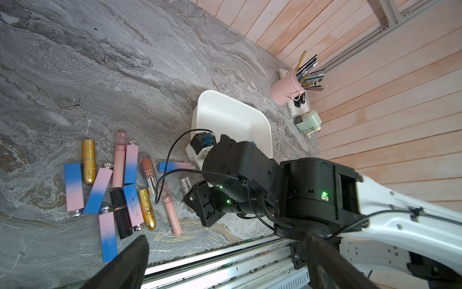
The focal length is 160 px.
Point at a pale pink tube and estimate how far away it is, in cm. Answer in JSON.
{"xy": [167, 198], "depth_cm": 32.8}
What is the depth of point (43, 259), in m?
0.230
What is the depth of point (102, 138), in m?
0.306
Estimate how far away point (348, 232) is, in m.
0.163
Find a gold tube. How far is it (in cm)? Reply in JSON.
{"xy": [89, 160], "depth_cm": 27.4}
